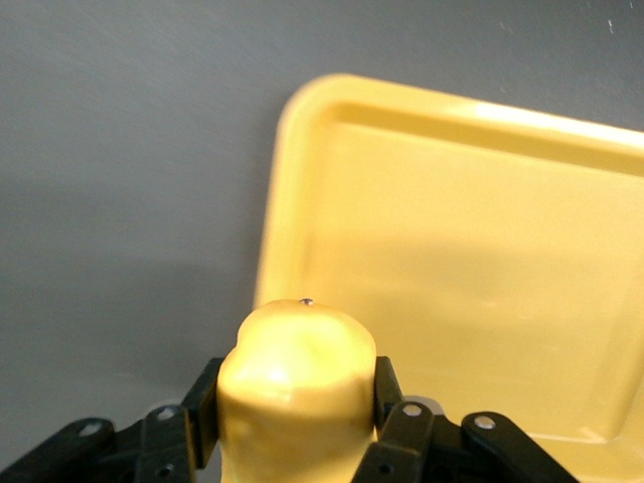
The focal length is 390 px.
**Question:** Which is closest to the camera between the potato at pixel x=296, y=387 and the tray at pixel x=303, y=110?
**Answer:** It's the potato.

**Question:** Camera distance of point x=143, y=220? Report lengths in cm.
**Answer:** About 26.3 cm.

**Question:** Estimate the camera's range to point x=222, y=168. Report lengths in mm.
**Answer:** Somewhere near 258 mm.

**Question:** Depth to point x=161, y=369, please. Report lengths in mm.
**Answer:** Depth: 288 mm.

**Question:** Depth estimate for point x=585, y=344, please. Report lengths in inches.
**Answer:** Roughly 11.7 in.

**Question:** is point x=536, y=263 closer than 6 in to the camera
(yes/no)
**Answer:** no

